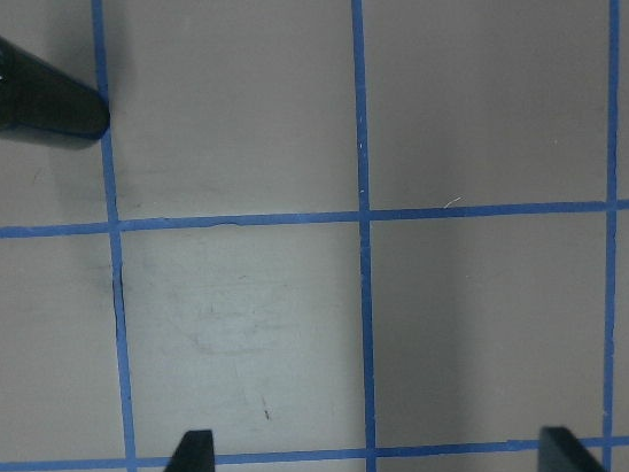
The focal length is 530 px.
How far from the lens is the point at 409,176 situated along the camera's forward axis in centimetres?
50.9

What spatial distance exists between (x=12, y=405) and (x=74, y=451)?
76mm

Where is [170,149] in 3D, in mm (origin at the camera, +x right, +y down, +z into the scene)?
(-137, -82, 512)

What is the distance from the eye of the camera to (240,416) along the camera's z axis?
529mm

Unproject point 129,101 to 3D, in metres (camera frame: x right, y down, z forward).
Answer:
(-0.175, -0.127, 0.510)

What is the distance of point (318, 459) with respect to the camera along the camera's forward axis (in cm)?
53.1

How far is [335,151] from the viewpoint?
1.670 ft

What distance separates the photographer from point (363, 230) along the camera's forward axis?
0.51 metres

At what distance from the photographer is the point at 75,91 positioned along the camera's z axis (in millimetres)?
451

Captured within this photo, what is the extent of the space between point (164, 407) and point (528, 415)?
1.195 feet

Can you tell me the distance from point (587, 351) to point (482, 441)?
0.14 meters

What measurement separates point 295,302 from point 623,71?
38.4 centimetres

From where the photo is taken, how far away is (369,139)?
508mm

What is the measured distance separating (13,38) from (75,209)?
0.550 feet

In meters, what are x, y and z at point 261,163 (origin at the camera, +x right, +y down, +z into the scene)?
(-0.051, -0.069, 0.511)

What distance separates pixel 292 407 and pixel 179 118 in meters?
0.30

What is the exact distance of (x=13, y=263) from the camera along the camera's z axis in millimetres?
523

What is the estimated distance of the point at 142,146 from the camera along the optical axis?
51.3 centimetres
